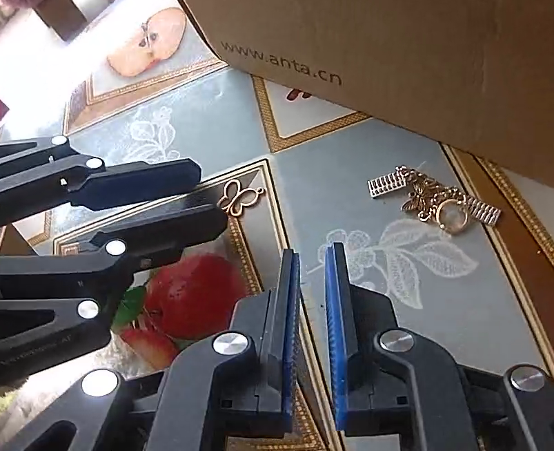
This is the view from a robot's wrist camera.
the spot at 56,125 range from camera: 26.7 centimetres
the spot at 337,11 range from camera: 13.1 centimetres
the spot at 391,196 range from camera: 16.7 centimetres
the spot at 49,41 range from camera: 145.8 centimetres
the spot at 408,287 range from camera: 15.0 centimetres
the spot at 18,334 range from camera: 11.0 centimetres
